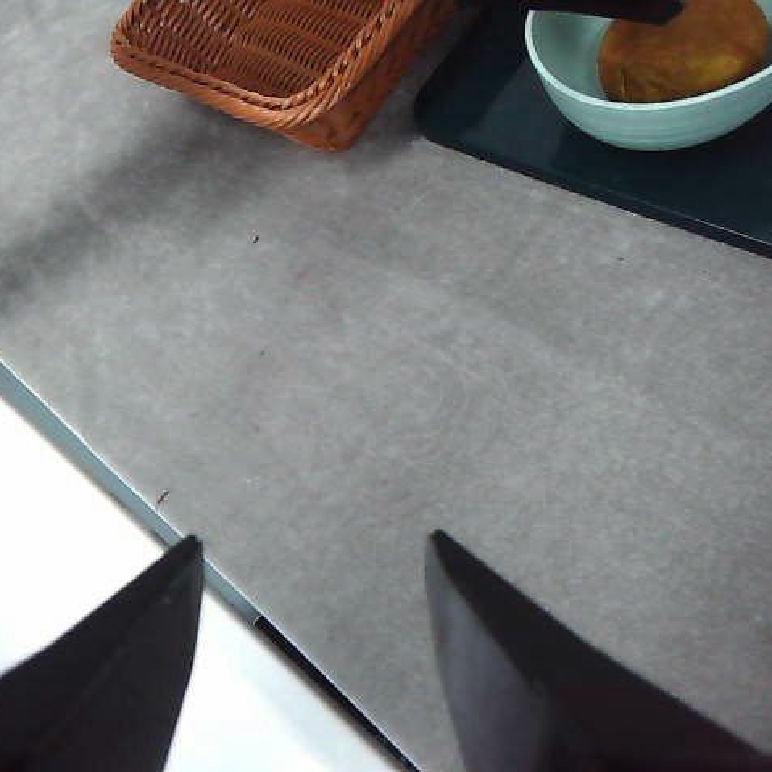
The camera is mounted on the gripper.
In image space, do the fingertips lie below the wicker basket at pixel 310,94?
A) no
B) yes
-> B
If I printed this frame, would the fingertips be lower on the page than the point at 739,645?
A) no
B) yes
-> A
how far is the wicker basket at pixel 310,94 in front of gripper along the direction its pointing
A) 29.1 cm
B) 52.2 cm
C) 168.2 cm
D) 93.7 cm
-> A
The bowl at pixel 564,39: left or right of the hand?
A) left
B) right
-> B
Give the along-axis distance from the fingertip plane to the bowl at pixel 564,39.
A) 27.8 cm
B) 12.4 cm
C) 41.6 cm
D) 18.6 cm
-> A
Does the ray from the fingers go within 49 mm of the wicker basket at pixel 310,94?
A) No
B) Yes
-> A
